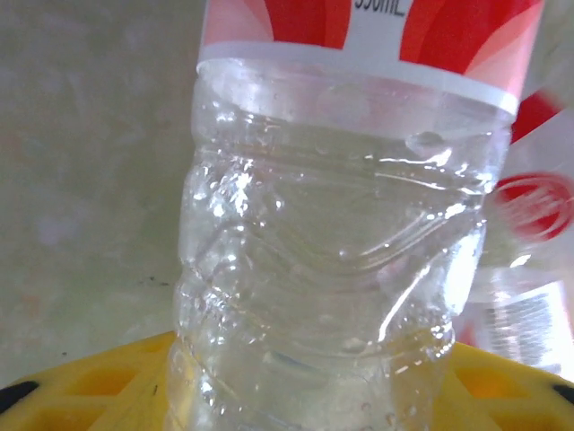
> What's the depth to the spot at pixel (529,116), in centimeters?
around 17.0 centimeters
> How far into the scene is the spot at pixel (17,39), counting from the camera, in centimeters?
around 19.5 centimeters
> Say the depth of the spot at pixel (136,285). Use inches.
around 7.8 inches
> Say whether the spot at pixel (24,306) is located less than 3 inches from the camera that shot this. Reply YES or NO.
NO
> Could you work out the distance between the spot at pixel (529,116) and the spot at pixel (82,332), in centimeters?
around 26.0 centimeters
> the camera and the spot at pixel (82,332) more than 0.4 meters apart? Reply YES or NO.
NO
